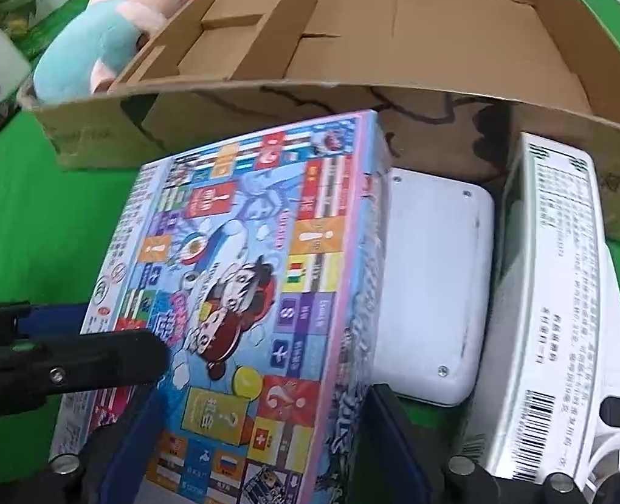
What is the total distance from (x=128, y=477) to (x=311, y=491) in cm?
5.0

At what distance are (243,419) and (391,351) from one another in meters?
0.071

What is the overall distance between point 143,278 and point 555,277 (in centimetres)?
16.6

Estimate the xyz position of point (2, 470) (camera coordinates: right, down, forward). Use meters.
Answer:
(-0.216, 0.152, 0.163)

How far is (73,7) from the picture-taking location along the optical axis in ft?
2.371

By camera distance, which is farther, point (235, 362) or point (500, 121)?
point (500, 121)

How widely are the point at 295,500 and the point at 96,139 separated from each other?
0.859 ft

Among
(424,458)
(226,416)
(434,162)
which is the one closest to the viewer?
(424,458)

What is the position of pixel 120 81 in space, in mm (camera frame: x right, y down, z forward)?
(-120, -116, 205)

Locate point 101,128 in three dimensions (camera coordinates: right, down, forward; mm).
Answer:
(-142, -90, 222)

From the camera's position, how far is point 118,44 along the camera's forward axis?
229mm

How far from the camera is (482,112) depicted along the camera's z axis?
15.5 centimetres

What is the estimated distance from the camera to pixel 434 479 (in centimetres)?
6.8

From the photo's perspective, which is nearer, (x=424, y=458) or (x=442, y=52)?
(x=424, y=458)

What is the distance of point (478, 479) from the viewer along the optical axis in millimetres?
66

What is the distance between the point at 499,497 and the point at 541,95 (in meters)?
0.324

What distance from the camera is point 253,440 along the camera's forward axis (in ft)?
0.334

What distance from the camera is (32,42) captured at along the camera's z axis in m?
0.642

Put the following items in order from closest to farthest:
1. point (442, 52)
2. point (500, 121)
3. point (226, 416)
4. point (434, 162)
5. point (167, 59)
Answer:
point (226, 416)
point (500, 121)
point (434, 162)
point (167, 59)
point (442, 52)

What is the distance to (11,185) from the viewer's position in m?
0.314

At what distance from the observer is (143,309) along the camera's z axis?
14.2 cm

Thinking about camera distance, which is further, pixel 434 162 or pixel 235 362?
pixel 434 162

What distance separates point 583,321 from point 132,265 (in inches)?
7.36
